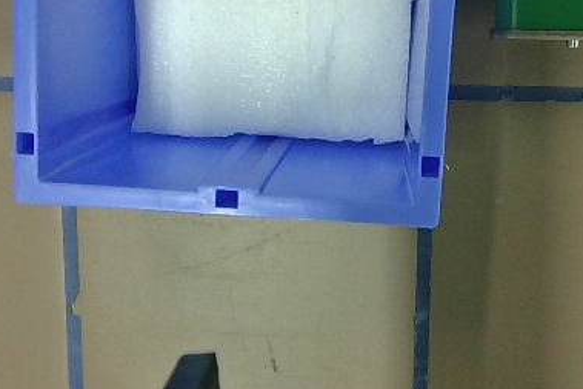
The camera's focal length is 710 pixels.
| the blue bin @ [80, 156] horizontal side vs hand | left |
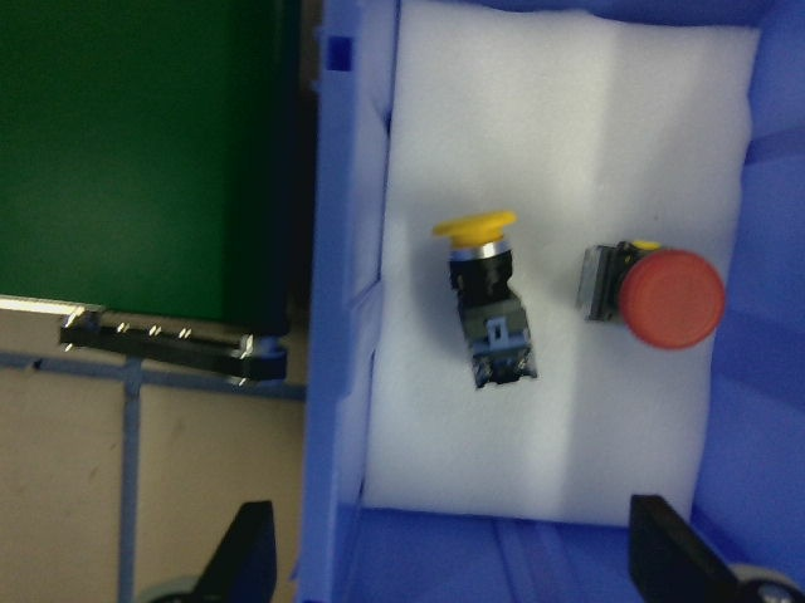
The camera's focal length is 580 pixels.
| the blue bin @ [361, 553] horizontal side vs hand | left |
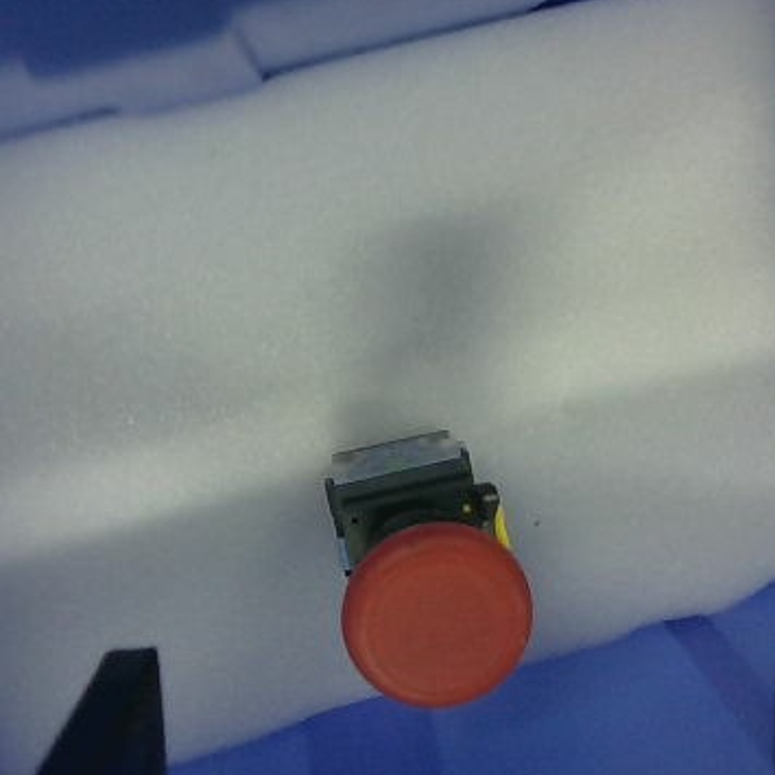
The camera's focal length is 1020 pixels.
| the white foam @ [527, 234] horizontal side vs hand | right |
